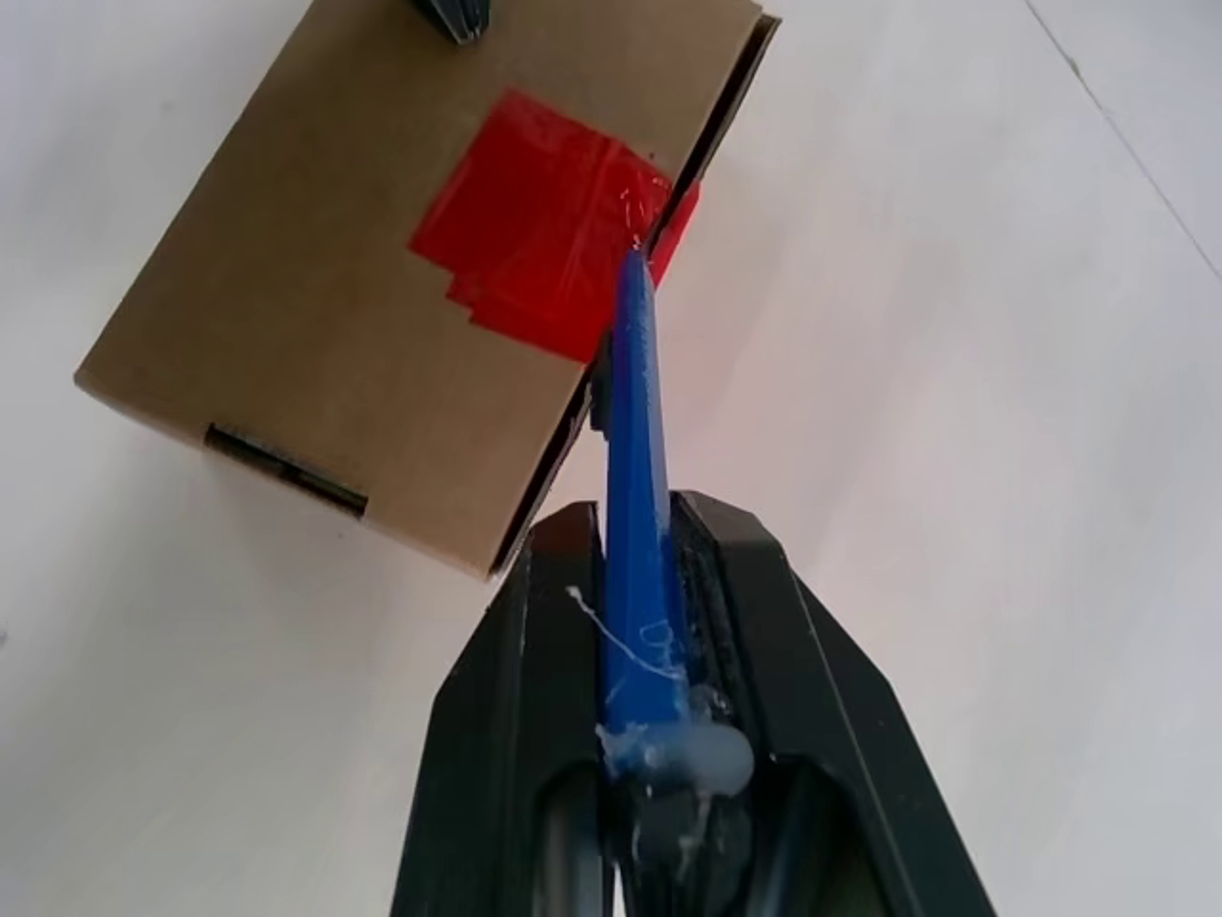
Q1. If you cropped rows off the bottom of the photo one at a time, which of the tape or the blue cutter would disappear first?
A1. the blue cutter

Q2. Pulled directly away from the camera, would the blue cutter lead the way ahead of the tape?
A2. no

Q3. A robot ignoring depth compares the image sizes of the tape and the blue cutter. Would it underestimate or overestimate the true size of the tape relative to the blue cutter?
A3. underestimate

